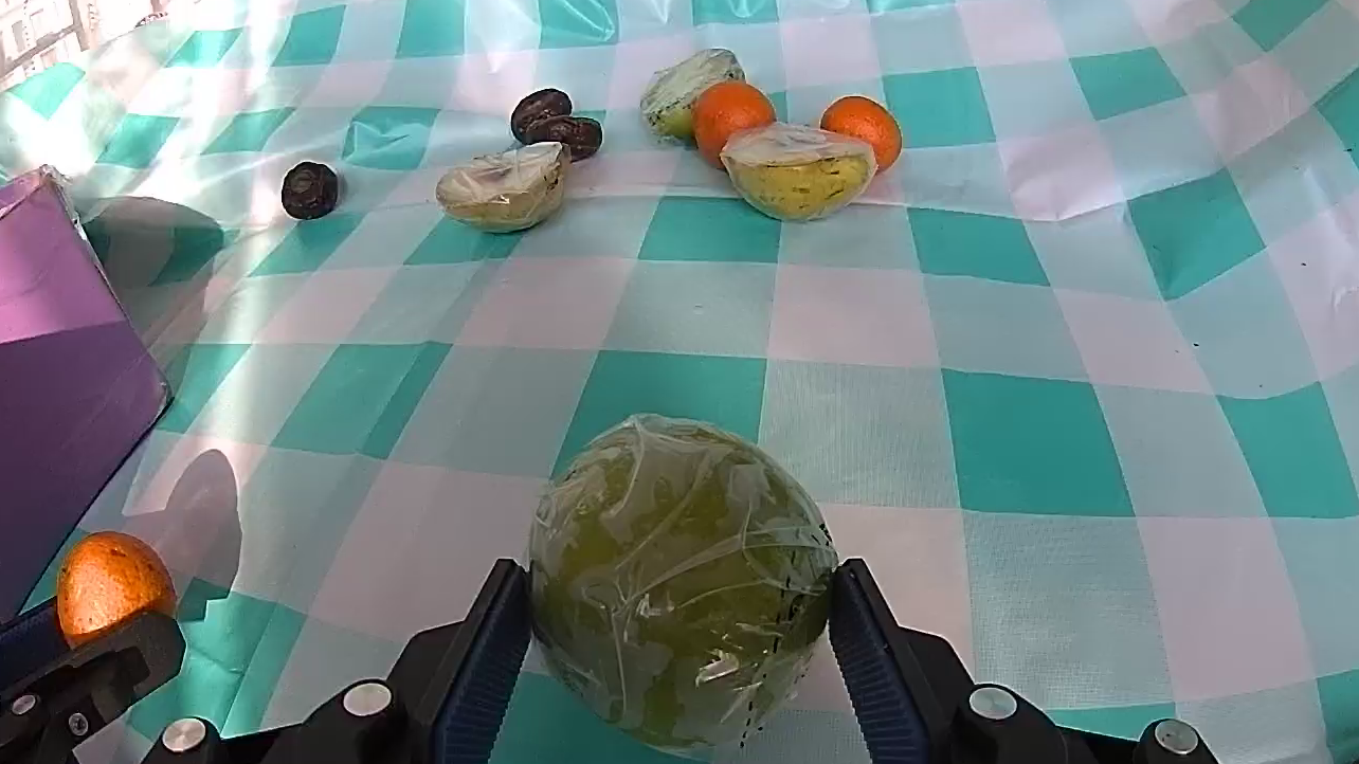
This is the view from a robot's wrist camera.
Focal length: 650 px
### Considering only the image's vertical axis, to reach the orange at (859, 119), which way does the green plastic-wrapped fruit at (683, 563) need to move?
up

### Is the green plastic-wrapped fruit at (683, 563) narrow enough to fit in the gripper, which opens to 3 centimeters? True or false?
false

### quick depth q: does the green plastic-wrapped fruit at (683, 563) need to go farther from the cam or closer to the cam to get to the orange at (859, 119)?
farther

